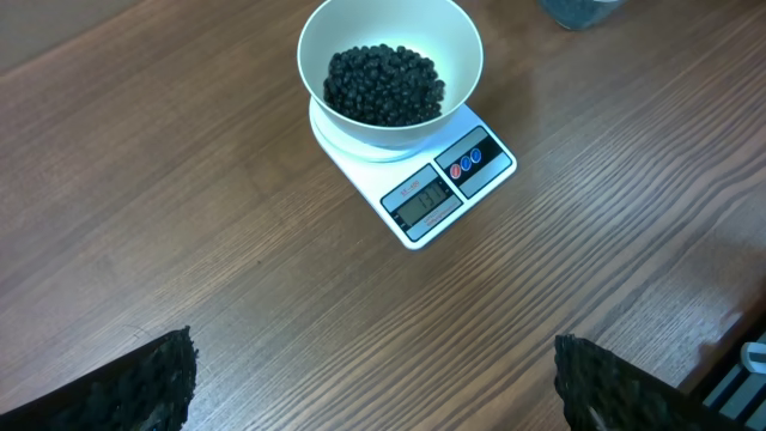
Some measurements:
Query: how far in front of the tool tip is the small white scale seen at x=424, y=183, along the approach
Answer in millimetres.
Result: 298 millimetres
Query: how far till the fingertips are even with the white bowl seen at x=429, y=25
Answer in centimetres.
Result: 37.1 centimetres
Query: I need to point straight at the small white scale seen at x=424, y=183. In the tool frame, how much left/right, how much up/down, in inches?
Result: 1.6 inches to the right, 2.8 inches down
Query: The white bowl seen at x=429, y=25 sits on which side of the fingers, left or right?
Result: Right
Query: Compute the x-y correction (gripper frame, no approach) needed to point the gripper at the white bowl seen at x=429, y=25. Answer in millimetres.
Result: 46 millimetres to the right, 73 millimetres up
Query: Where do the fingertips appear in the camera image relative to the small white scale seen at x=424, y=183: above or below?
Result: Below
